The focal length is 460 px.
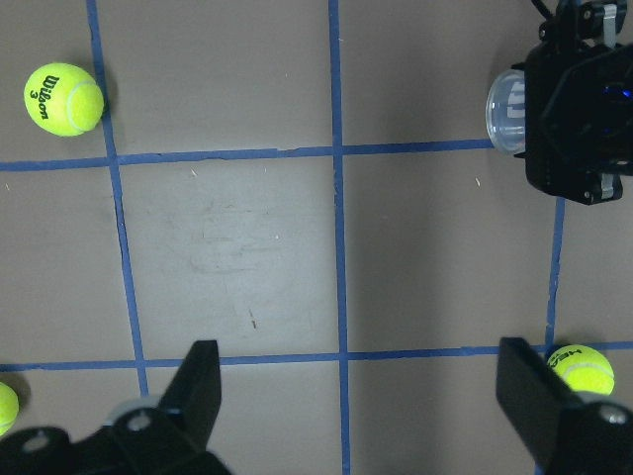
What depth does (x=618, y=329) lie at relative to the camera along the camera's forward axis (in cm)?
53.4

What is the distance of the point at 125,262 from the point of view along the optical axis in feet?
1.690

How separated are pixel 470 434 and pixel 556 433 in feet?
1.690

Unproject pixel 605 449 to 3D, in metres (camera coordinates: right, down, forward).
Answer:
(0.053, 0.040, 0.087)

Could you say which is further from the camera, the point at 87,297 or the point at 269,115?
the point at 87,297

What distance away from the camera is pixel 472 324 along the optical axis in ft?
1.746

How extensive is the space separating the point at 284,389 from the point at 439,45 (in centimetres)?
41.8

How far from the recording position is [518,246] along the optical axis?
0.512 meters

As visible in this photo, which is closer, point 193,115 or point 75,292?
point 193,115

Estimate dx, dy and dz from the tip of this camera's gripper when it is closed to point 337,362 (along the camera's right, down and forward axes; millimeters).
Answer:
(4, 110, 384)

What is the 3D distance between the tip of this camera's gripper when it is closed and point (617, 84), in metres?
0.227

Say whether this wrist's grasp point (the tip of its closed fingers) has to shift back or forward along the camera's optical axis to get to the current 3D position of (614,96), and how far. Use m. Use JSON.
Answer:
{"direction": "forward", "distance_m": 0.107}

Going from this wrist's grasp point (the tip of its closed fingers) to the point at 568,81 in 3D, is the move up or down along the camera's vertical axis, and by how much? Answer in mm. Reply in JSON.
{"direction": "up", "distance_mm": 136}

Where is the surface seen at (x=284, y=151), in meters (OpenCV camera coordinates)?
(-0.043, -0.089, 0.488)

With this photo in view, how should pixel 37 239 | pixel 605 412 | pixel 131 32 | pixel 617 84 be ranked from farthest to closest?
1. pixel 37 239
2. pixel 131 32
3. pixel 617 84
4. pixel 605 412

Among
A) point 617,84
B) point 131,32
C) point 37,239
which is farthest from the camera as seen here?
point 37,239

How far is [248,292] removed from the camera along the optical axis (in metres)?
0.523

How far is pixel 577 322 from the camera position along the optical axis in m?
0.532

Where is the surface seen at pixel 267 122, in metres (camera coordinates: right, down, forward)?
(-0.059, -0.118, 0.481)

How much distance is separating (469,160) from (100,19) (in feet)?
1.317

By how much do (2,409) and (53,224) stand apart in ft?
0.714

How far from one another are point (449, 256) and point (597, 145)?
0.251m

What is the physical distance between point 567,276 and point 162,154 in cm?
46.4

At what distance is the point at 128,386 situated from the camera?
55.0cm

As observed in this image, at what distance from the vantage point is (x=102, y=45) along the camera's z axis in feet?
1.523

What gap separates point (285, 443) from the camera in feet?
1.861

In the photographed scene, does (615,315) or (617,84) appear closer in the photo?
(617,84)
